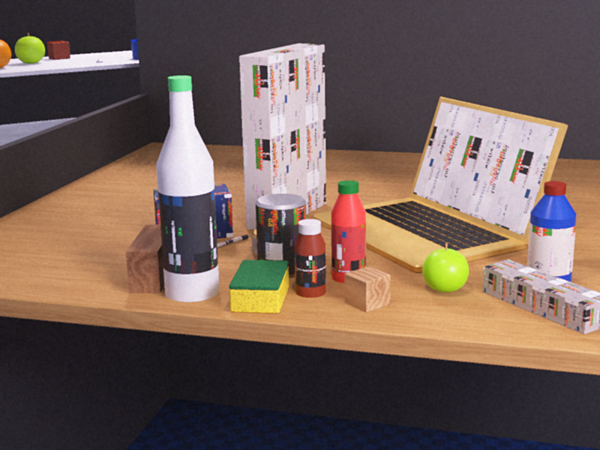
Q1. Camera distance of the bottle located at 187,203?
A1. 1.19m

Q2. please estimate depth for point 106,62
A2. 2.33m

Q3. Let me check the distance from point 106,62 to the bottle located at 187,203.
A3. 1.26m

